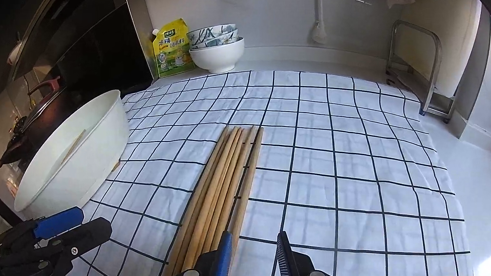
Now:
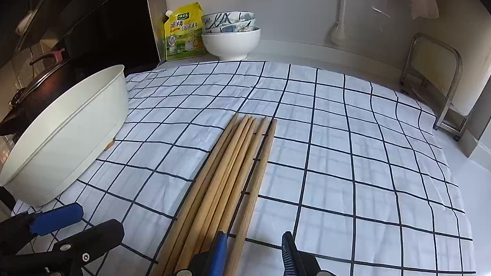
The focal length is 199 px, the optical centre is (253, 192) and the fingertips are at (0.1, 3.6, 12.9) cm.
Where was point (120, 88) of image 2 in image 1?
[119, 111]
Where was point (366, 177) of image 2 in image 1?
[348, 171]
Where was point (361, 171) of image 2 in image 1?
[343, 166]
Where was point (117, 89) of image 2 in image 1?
[117, 113]
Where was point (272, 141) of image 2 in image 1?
[259, 148]
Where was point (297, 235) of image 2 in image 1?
[284, 229]
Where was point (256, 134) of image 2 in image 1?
[245, 143]
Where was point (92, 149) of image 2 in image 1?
[101, 171]
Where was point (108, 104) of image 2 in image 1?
[110, 128]
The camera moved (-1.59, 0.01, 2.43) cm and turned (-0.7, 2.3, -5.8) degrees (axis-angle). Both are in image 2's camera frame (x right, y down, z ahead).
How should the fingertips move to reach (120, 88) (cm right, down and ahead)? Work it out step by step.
In image 1: (119, 111)
Lens distortion: too large to triangulate
Estimated depth: about 19.8 cm
Right of the camera: about -18.4 cm
Down from the camera: about -14.5 cm
Offset = (right, down, depth) - fingertips = (-18.4, -14.5, 19.8) - (0.1, 3.6, 12.9) = (-18.5, -18.1, 6.9) cm
Between the fingers? no
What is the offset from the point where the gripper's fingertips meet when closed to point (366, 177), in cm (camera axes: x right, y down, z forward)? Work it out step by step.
In image 1: (348, 171)
Lens distortion: too large to triangulate
Estimated depth: about 17.0 cm
Right of the camera: about 10.9 cm
Down from the camera: about -1.5 cm
Offset = (right, down, depth) - fingertips = (10.9, -1.5, 17.0) - (0.1, 3.6, 12.9) = (10.8, -5.1, 4.1) cm
Between the fingers? no
